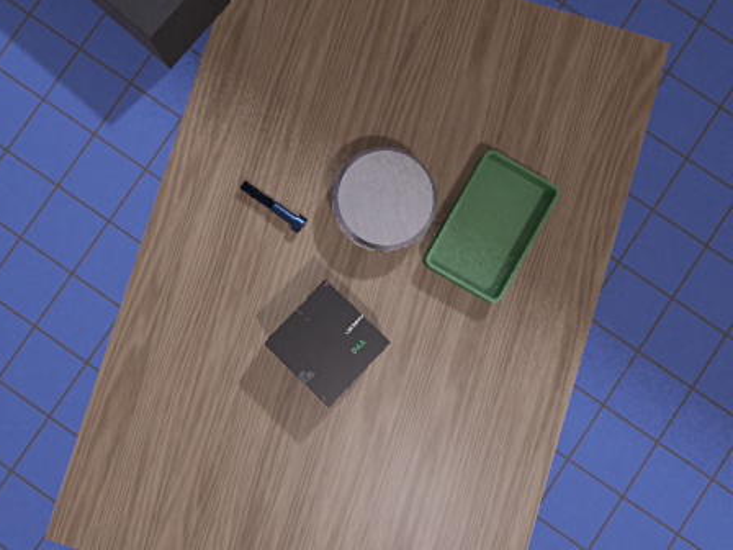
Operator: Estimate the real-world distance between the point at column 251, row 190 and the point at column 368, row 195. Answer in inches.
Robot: 4
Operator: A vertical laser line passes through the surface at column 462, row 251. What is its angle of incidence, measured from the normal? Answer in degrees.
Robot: 0
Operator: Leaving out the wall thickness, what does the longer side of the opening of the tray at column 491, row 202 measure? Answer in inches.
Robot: 4
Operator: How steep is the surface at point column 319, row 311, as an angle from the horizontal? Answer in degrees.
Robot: 0
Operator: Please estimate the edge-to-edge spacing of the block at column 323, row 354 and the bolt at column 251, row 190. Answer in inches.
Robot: 2
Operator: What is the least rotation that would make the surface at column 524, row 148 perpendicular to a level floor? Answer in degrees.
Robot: 90
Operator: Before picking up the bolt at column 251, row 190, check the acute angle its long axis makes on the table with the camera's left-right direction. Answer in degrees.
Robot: 35
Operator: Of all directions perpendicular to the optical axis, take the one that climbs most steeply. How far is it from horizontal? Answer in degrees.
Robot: 5
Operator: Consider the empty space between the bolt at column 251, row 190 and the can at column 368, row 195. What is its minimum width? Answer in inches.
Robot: 1
